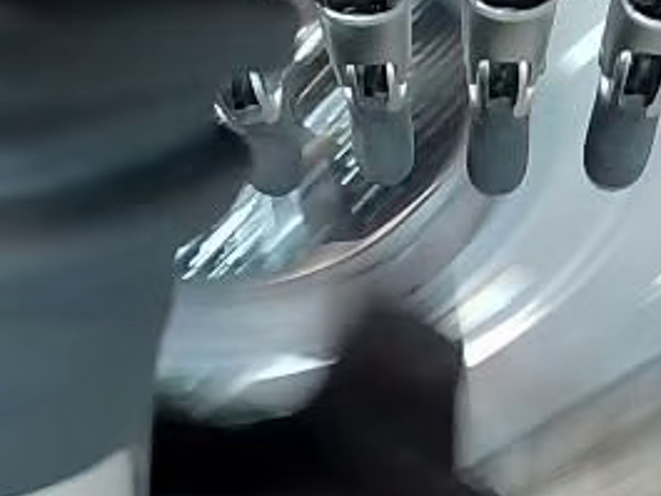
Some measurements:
The point at (589,220) or the point at (103,270), which one's closer?
1) the point at (103,270)
2) the point at (589,220)
Answer: 1
The point at (108,163) or the point at (567,439), which one's closer?
1) the point at (108,163)
2) the point at (567,439)
Answer: 1
Please compute the straight-line distance between the point at (589,220) and the point at (210,148).
1) 2090 mm
2) 984 mm
3) 464 mm
Answer: 3
So is the point at (33,320) further from the camera than 43 mm, would you say?
1) Yes
2) No
Answer: 1
Tell me how far into the scene the point at (210,148) sits, measured from the camera.
1) 17 mm
2) 78 mm
3) 36 mm
4) 8 mm
Answer: 2
